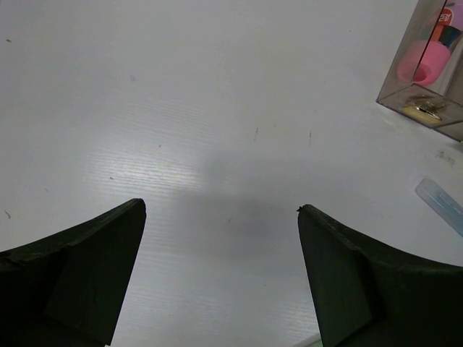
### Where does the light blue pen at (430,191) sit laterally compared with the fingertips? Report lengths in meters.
right: 0.241 meters

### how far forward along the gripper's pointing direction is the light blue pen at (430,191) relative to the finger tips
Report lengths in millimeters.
118 millimeters

